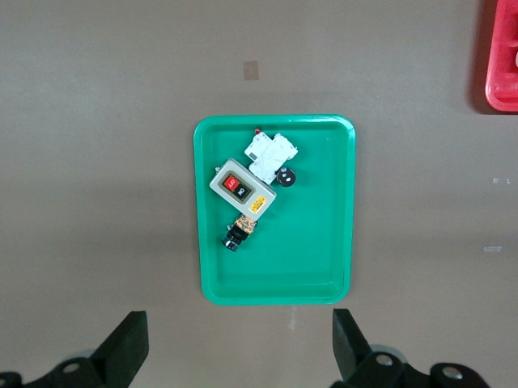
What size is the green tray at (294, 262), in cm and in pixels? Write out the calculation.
True size ≈ 33.1 cm
Opposite edges: (274, 116), (276, 303)
Size in pixels = √((276 - 274)² + (303 - 116)²) = 187 px
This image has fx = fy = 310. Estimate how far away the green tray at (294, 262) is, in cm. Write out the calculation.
Depth = focal length · true size / size in pixels = 310 · 33.1 / 187 = 54.9 cm
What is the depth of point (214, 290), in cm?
56.7
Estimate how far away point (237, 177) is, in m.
0.50
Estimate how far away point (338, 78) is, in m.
0.52
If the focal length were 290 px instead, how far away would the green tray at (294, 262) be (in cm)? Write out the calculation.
Depth = focal length · true size / size in pixels = 290 · 33.1 / 187 = 51.3 cm
